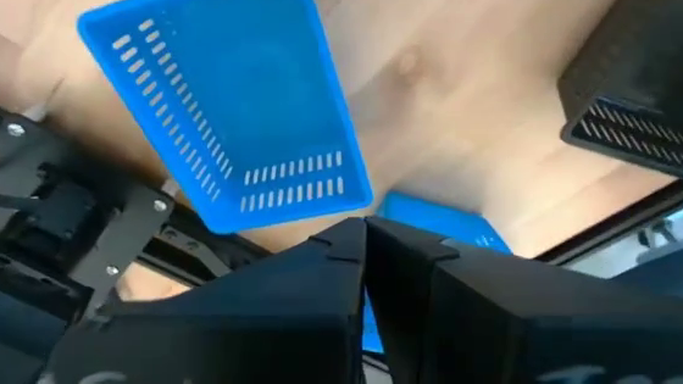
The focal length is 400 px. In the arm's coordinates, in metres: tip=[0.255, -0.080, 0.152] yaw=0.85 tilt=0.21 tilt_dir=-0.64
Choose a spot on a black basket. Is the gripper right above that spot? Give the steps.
Black basket: at (633, 81)
Spot straight below the gripper: (334, 64)
Error right in the image ≈ 0.184 m
Error up in the image ≈ -0.007 m
Image right, in the arm's axes = (cos(yaw), sin(yaw)) = (cos(0.85), sin(0.85)) = (0.660, 0.751)
Image up, in the arm's axes = (-sin(yaw), cos(yaw)) = (-0.751, 0.660)
Move = error right · image right + error up · image up = 0.184 · (0.660, 0.751) + (-0.007) · (-0.751, 0.660) = (0.127, 0.134) m
New position = tip + move = (0.255, -0.080) + (0.127, 0.134) = (0.382, 0.054) m
Length of the move = √(0.127² + 0.134²) = 0.185 m
Lined up (within 0.02 m)? 0.185 ≥ 0.02, so no
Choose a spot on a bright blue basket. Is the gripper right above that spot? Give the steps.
Bright blue basket: at (209, 48)
Spot straight below the gripper: (334, 64)
Error right in the image ≈ -0.077 m
Error up in the image ≈ 0.011 m
Image right, in the arm's axes = (cos(yaw), sin(yaw)) = (cos(0.85), sin(0.85)) = (0.660, 0.751)
Image up, in the arm's axes = (-sin(yaw), cos(yaw)) = (-0.751, 0.660)
Move = error right · image right + error up · image up = -0.077 · (0.660, 0.751) + 0.011 · (-0.751, 0.660) = (-0.059, -0.051) m
New position = tip + move = (0.255, -0.080) + (-0.059, -0.051) = (0.196, -0.131) m
Length of the move = √((-0.059)² + (-0.051)²) = 0.078 m
Lined up (within 0.02 m)? 0.078 ≥ 0.02, so no
